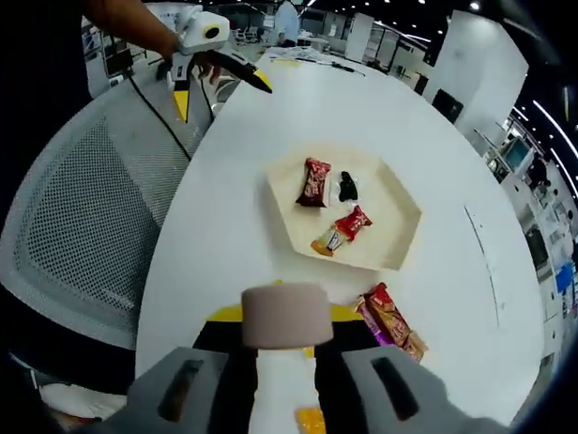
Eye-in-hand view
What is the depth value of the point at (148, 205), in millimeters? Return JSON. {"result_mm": 215}
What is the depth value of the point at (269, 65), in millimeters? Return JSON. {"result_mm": 703}
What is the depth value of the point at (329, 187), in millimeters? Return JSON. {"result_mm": 268}
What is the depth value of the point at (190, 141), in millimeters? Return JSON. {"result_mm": 310}
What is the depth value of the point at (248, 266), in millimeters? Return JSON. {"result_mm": 199}
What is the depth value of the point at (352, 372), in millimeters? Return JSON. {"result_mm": 47}
